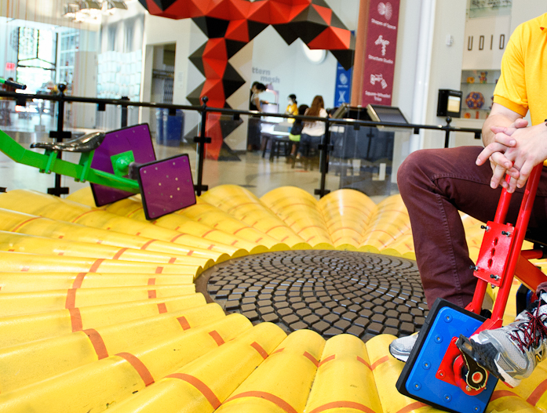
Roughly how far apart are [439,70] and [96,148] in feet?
17.6

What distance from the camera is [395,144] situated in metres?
5.18

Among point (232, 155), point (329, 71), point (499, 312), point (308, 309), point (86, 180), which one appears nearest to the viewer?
point (499, 312)

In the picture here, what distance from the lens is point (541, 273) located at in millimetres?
1511

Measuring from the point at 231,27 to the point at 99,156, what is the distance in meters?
5.33

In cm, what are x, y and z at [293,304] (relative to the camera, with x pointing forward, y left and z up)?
(200, -9, -38)

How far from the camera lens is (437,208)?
4.56 ft

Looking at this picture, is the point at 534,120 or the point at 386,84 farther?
the point at 386,84

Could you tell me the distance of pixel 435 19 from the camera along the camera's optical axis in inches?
264

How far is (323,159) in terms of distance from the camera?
4569 millimetres

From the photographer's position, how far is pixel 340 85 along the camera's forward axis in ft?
44.2

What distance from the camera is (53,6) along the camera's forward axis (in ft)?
37.4

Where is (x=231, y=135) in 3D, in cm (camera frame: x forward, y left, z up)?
(460, 38, 67)

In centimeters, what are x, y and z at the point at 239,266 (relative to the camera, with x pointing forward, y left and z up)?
(245, 15, -28)

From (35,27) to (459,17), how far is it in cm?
974

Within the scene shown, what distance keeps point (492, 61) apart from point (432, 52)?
350 centimetres

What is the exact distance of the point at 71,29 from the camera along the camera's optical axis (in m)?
12.0

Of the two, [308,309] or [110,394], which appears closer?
[110,394]

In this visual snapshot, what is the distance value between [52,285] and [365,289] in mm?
1232

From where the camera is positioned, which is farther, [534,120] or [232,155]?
[232,155]

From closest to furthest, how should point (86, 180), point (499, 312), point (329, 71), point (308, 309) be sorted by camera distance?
point (499, 312)
point (308, 309)
point (86, 180)
point (329, 71)

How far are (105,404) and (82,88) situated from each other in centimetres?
1313

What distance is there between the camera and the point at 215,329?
170 cm
